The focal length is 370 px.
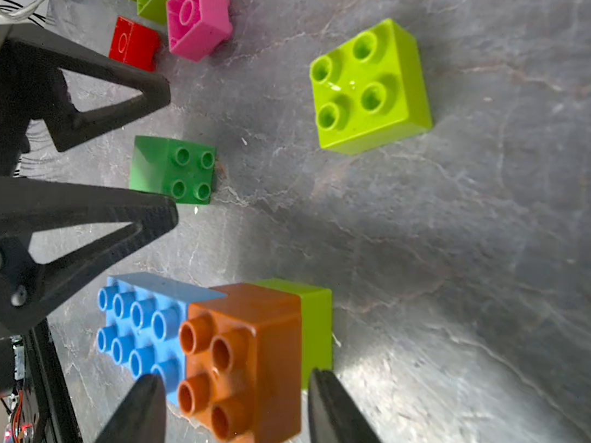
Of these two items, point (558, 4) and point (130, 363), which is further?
point (130, 363)

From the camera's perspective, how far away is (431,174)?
0.128 metres

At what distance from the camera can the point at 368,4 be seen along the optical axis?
14.1cm

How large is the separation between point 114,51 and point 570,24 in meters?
0.255

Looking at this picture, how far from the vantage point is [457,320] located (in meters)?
0.125

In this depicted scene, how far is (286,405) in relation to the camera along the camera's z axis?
114 millimetres

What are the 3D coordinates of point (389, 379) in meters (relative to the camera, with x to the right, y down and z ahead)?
(0.030, 0.050, 0.138)

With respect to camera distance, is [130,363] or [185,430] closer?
[130,363]

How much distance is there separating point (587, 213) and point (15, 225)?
0.522ft

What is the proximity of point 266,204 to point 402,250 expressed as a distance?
6.6 centimetres

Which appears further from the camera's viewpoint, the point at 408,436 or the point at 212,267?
the point at 212,267

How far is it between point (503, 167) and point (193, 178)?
0.137 m

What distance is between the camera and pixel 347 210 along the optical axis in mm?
148

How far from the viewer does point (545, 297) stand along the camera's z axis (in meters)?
0.111

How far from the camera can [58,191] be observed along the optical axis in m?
0.110

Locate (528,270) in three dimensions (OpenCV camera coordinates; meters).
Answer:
(0.062, 0.012, 0.113)

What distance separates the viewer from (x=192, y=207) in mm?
212
